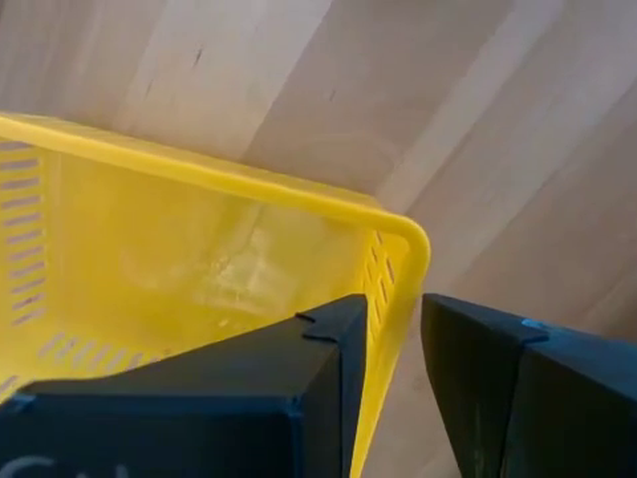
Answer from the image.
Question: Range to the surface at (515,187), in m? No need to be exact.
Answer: Approximately 0.17 metres.

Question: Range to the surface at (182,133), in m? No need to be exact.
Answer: Approximately 0.18 metres.

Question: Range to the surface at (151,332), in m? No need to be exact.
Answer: Approximately 0.20 metres.

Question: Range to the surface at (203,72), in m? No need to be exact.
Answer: Approximately 0.17 metres.

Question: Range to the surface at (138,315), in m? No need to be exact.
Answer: Approximately 0.20 metres.

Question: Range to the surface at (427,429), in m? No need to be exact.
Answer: Approximately 0.21 metres.

